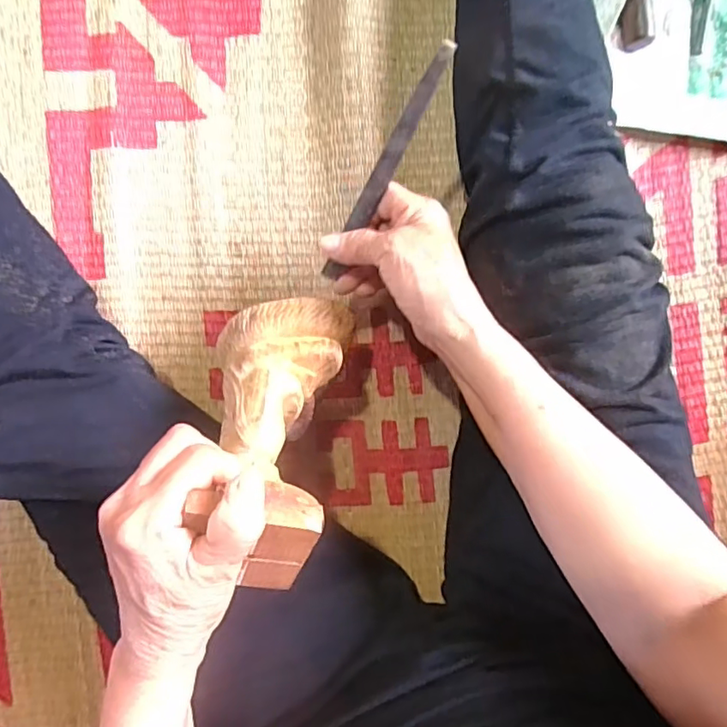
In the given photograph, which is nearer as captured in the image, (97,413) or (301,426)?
(97,413)

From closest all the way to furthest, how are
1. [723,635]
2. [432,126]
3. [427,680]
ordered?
[723,635]
[427,680]
[432,126]

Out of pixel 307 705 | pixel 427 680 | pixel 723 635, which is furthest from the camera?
pixel 307 705

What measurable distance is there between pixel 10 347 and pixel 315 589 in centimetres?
26.4

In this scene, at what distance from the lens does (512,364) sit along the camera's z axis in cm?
32.9

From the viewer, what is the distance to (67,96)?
456mm

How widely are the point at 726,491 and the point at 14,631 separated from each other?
619 millimetres

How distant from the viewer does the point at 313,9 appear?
17.45 inches

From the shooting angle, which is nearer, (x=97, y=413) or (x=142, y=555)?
(x=142, y=555)

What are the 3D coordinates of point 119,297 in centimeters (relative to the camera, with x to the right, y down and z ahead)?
(-20.4, -5.5, 46.4)

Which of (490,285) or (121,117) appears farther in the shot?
(121,117)

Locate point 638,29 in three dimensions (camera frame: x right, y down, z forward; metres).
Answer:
(0.208, -0.252, 0.420)

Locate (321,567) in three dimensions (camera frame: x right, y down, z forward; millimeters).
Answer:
(-30, 146, 396)

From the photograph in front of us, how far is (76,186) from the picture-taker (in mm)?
463

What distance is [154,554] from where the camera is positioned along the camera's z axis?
256mm

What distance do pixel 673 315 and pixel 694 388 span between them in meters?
0.06

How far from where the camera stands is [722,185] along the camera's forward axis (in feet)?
1.44

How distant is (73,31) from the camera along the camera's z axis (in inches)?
17.87

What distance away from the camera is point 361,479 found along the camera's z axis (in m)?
0.47

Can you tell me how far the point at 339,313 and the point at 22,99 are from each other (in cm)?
32.9

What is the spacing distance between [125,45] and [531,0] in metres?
0.32

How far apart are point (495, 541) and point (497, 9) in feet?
1.15

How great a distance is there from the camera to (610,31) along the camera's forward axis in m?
0.42
